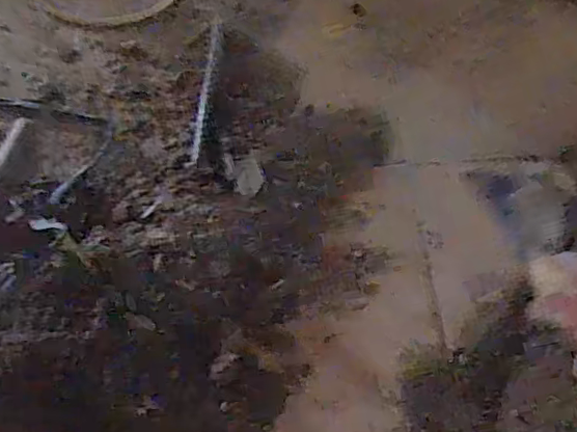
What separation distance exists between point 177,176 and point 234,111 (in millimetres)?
104

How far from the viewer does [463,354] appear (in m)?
0.566

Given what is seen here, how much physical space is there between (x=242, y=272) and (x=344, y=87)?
281mm

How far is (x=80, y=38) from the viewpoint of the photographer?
2.461ft

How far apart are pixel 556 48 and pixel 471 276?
13.43 inches

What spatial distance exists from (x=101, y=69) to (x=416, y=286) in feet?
1.501

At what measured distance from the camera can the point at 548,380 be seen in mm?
554

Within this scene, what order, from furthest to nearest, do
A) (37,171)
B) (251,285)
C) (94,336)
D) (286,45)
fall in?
1. (286,45)
2. (37,171)
3. (251,285)
4. (94,336)

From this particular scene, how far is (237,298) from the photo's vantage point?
1.865 feet

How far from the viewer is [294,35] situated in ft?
2.462

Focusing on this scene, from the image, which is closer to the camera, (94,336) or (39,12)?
(94,336)

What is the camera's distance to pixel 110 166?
0.665 metres

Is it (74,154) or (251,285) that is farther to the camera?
(74,154)

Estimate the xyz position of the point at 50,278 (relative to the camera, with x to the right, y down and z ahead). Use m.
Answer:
(-0.212, 0.056, 0.528)

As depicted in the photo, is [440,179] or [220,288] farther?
[440,179]

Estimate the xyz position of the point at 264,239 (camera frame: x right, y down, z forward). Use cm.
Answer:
(-2.4, 2.3, 59.3)

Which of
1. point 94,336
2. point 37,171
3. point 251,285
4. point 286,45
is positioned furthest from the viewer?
point 286,45

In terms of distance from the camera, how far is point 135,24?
769 mm

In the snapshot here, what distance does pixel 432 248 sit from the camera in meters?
0.620

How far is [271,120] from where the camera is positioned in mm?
686

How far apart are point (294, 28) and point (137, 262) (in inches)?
14.74

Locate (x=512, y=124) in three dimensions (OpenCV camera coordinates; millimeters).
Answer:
(263, -108, 698)

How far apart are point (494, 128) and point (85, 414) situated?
0.533m
